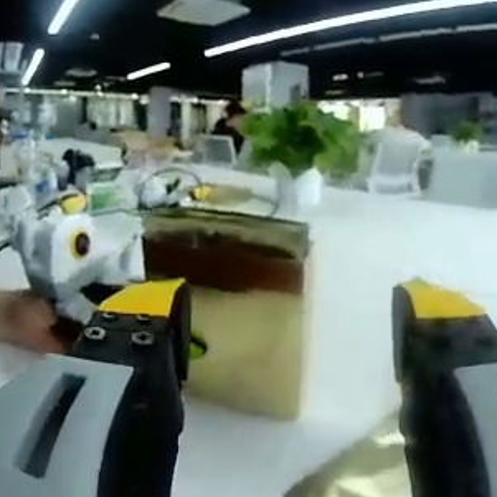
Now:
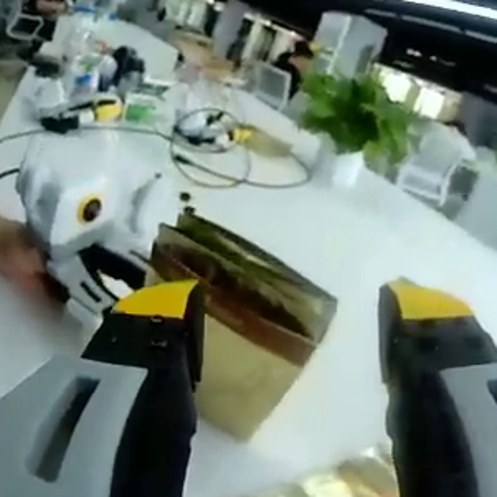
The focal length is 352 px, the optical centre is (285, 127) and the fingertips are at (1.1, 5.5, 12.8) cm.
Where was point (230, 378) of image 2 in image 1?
[244, 353]
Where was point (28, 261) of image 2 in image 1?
[39, 313]
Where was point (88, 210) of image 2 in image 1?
[79, 244]
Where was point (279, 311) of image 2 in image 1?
[264, 248]
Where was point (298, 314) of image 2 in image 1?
[287, 242]
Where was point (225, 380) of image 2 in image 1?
[240, 354]
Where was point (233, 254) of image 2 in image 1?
[209, 219]
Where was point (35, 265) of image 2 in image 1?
[45, 315]
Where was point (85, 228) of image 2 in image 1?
[80, 264]
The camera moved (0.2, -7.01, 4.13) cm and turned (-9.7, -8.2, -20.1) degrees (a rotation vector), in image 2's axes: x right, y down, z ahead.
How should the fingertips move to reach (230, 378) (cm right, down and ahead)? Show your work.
Same point in image 1: (244, 353)
Lens distortion: too large to triangulate
Depth ≈ 19.7 cm
Right of the camera ≈ -3.9 cm
Down from the camera ≈ 17.6 cm
From the fingertips = (right, down, depth) - fingertips = (-3.9, 17.6, 19.7) - (1.1, 5.5, 12.8) = (-5.0, 12.1, 6.9) cm
If I closed now, would that point be between the fingertips? no
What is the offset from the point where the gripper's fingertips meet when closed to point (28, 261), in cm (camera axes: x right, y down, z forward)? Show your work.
Same point in image 1: (39, 313)
Lens distortion: too large to triangulate
Depth ≈ 23.0 cm
Right of the camera ≈ -22.6 cm
Down from the camera ≈ 11.8 cm
From the fingertips = (right, down, depth) - fingertips = (-22.6, 11.8, 23.0) - (1.1, 5.5, 12.8) = (-23.7, 6.3, 10.2) cm
If I closed now, would that point be between the fingertips? no
